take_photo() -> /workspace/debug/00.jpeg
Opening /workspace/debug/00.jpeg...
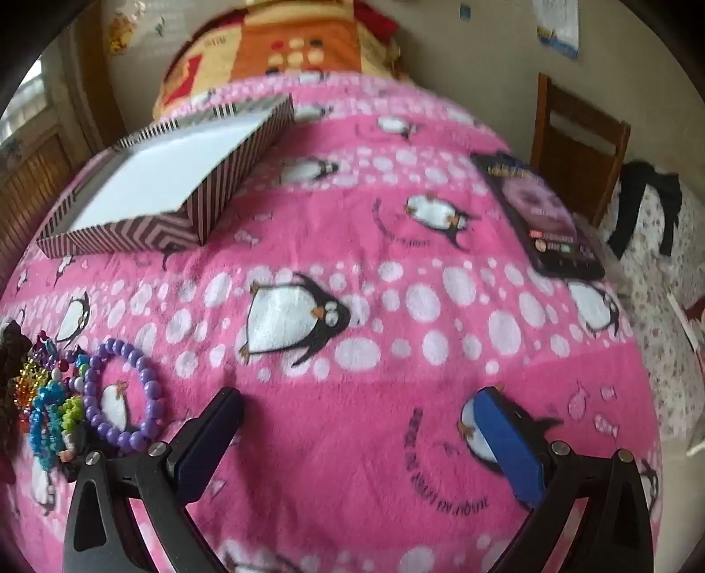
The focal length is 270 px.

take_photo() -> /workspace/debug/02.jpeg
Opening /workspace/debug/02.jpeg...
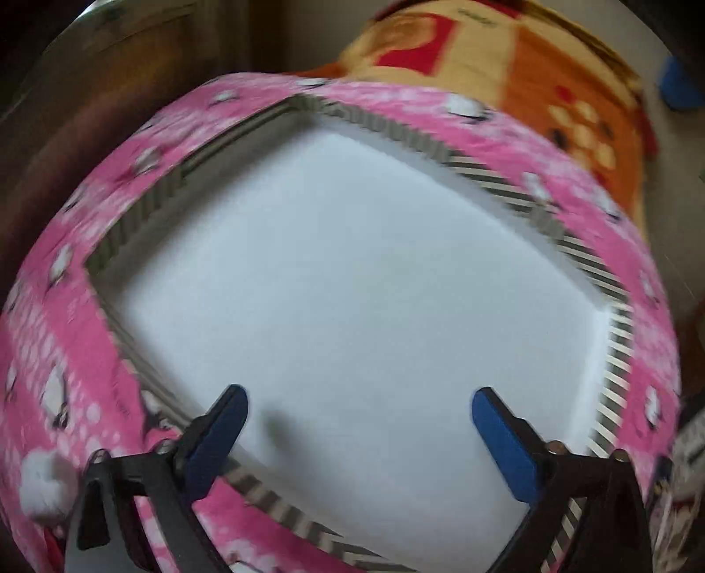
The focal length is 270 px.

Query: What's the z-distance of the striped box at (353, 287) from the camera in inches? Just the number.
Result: 6.4
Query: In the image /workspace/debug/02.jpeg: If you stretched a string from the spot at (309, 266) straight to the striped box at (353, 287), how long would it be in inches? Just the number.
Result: 1.2
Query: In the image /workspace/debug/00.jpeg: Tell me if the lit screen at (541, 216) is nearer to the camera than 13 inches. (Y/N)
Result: Y
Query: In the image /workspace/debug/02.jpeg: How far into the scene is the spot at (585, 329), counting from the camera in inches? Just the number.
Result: 6.3
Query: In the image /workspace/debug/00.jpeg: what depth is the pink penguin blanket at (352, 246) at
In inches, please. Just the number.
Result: 6.2
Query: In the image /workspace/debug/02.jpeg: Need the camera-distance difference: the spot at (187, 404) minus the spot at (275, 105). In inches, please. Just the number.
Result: -2.6
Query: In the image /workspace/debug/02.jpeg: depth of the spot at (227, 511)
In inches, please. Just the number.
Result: 4.0
